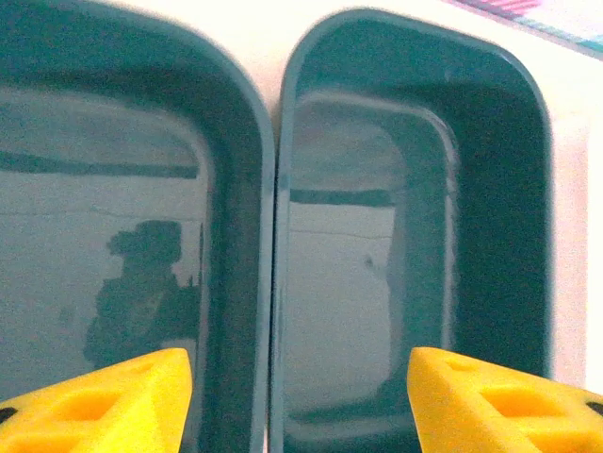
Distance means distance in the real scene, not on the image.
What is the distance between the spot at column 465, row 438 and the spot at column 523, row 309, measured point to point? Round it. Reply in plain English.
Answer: Somewhere around 19cm.
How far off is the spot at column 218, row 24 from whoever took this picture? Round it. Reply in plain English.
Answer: Roughly 21cm.
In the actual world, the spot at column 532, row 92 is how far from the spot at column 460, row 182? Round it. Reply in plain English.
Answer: 7cm
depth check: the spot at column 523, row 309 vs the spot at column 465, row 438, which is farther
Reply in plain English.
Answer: The spot at column 523, row 309 is the more distant one.
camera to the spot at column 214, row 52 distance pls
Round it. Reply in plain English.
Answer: Estimated at 14cm.
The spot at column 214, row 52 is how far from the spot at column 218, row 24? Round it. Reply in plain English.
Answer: About 8cm.
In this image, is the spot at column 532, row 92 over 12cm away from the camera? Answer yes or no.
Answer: Yes
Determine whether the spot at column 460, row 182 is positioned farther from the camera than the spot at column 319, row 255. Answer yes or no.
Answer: Yes
